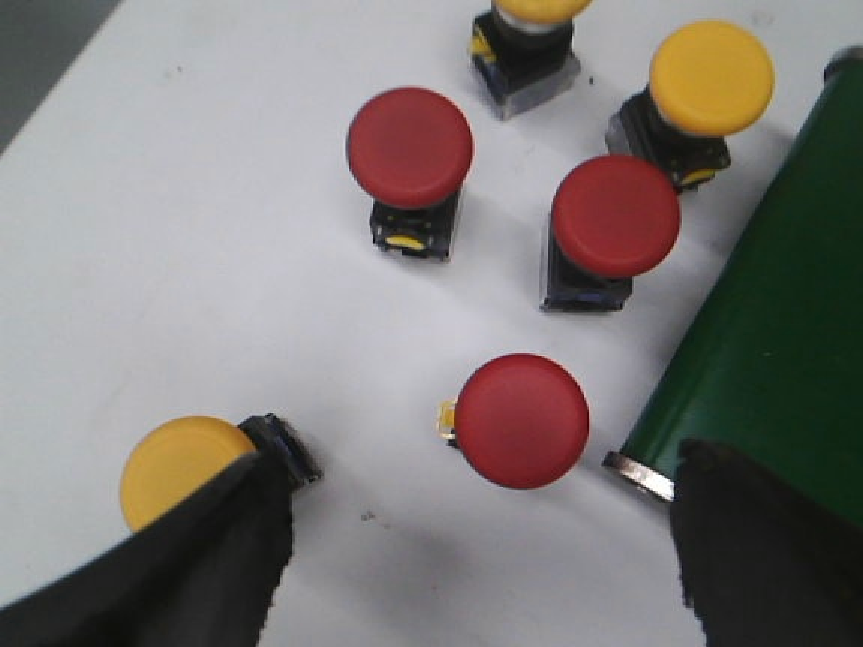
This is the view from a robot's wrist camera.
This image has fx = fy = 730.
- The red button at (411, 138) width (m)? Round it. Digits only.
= 0.04
